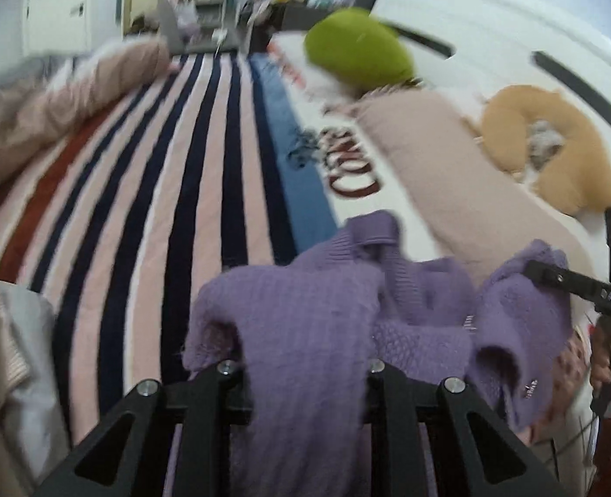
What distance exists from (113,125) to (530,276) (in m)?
0.77

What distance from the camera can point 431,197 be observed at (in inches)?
16.10

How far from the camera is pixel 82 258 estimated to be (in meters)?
0.25

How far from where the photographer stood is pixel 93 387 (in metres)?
0.17

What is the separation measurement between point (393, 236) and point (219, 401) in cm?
26.8

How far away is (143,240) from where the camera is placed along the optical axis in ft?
0.95

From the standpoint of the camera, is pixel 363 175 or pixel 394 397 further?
pixel 363 175

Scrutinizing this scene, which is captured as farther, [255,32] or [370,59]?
[255,32]

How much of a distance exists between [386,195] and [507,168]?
324mm

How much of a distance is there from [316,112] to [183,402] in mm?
658

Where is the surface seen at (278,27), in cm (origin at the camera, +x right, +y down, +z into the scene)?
(-13.1, -111.2, 100.2)

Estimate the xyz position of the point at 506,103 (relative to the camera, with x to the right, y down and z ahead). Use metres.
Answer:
(0.479, -0.340, 0.429)

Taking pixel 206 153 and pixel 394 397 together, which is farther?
pixel 206 153

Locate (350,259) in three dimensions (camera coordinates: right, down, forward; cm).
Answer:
(4.5, 1.1, 26.7)

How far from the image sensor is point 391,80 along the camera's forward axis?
0.59m

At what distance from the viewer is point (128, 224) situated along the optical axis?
0.30 meters

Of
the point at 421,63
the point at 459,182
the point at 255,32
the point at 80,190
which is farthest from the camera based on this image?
the point at 255,32

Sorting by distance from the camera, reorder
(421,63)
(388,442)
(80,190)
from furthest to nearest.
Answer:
1. (421,63)
2. (80,190)
3. (388,442)

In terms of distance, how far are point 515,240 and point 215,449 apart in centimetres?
46.5

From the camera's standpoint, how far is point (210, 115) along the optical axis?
519 mm

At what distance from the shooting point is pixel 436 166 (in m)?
0.43

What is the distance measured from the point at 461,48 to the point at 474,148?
47.4 cm

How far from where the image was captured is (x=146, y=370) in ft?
0.66
